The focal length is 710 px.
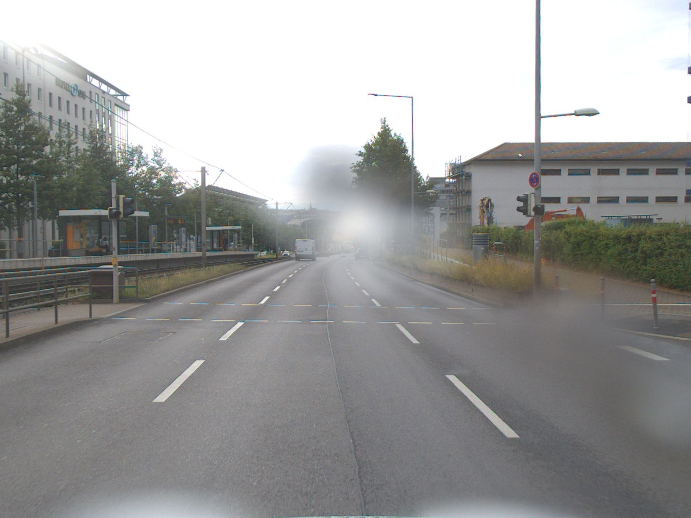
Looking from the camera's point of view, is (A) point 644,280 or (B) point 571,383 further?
(A) point 644,280

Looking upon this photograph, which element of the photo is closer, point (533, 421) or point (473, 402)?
point (533, 421)

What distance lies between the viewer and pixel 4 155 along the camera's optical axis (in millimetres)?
59373

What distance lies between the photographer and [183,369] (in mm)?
8994

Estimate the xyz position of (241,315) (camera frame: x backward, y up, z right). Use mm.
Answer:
(-16263, -1221, -2390)

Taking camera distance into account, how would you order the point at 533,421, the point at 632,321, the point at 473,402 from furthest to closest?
1. the point at 632,321
2. the point at 473,402
3. the point at 533,421

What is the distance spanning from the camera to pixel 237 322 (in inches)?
580

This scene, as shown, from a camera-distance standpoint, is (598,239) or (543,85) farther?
(598,239)

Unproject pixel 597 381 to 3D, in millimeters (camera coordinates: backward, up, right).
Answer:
(-8586, -1395, 3011)

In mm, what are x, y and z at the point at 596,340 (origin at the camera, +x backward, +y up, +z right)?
(-12404, -1341, 4329)

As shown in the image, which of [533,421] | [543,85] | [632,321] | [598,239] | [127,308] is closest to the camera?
[533,421]

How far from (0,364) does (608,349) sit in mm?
8887

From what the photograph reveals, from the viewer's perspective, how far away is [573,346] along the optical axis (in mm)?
11551

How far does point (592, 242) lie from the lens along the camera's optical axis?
31.8 metres

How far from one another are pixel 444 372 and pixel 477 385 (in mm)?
776

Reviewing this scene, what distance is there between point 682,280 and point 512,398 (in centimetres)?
1869

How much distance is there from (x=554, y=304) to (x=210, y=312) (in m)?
8.91

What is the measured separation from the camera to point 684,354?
1075 cm

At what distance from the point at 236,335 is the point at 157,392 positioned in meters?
5.07

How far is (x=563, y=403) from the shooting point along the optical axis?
7302 millimetres

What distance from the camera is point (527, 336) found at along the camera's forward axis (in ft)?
42.0

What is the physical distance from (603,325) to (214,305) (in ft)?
31.3

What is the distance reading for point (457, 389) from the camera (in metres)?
7.96
